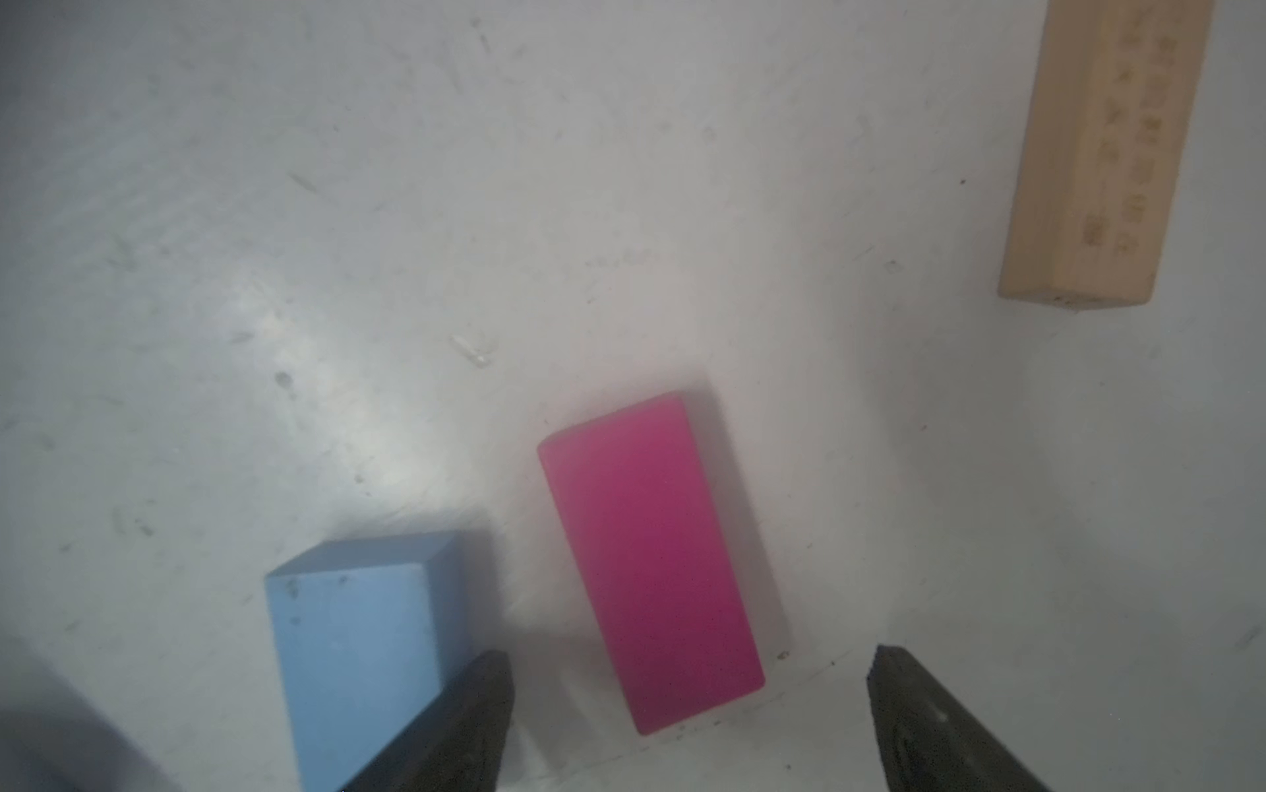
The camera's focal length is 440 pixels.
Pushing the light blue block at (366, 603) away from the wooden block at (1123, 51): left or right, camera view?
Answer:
Left.
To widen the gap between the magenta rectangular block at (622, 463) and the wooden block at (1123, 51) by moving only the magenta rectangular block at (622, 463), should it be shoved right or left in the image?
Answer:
Left.
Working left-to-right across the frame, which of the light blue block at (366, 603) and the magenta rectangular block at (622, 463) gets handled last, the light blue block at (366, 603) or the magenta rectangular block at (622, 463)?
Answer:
The magenta rectangular block.
